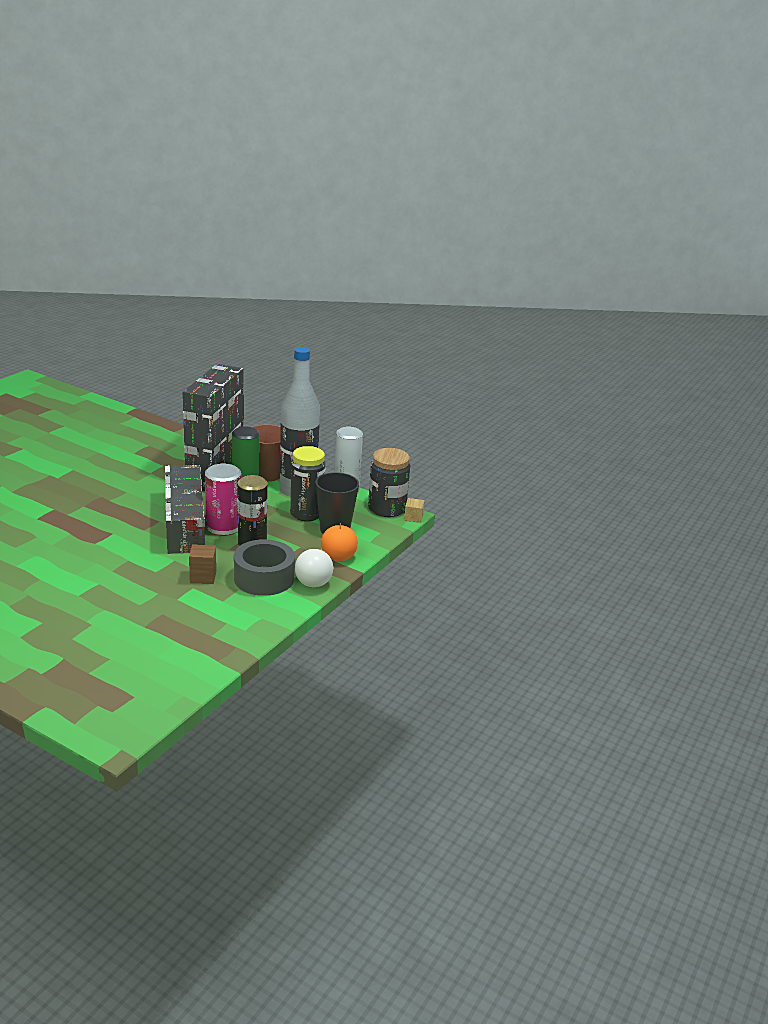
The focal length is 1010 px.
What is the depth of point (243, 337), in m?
4.649
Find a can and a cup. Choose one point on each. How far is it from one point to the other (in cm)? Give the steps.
Can: pixel (222, 499), depth ~ 183.9 cm
Cup: pixel (336, 499), depth ~ 185.1 cm
Gap in the image plane ~ 20.8 cm
Depth gap = 185.1 - 183.9 = 1.2 cm
Total distance = sqrt(gap in the image plane**2 + depth gap**2) = sqrt(20.8**2 + 1.2**2) = 20.8 cm
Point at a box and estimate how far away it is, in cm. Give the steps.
Pixel: (184, 508)
Edges: (166, 509), (203, 508)
Size in pixels = sqrt((203 - 166)**2 + (509 - 508)**2) = 37 px
Physical size ~ 6.6 cm
Depth = focal length * physical size / size in pixels = 1010 * 6.6 / 37 = 180.2 cm
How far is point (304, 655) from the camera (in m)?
2.649
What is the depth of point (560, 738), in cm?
243.9
